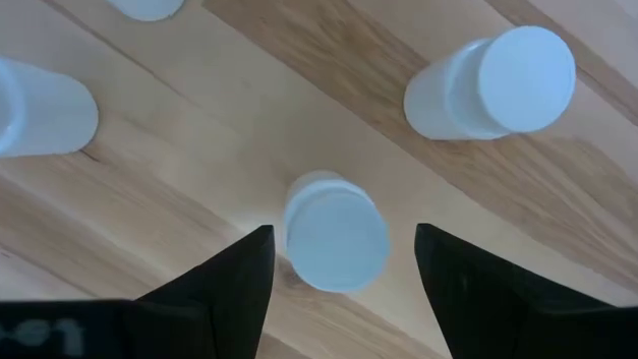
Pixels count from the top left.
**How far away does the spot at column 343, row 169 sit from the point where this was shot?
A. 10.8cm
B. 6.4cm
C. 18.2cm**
C. 18.2cm

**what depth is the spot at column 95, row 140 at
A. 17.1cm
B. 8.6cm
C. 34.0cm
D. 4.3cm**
A. 17.1cm

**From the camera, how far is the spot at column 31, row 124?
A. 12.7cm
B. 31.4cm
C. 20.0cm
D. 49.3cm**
A. 12.7cm

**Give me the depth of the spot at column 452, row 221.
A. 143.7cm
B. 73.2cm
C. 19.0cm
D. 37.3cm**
C. 19.0cm

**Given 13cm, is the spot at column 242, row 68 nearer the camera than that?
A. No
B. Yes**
A. No

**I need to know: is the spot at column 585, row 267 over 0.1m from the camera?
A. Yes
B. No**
A. Yes

